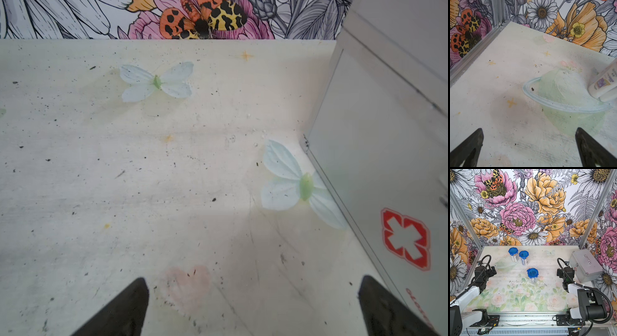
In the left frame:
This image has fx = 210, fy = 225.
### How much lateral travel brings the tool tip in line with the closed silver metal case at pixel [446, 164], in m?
0.098 m to the right

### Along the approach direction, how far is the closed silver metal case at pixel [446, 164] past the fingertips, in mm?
about 35 mm

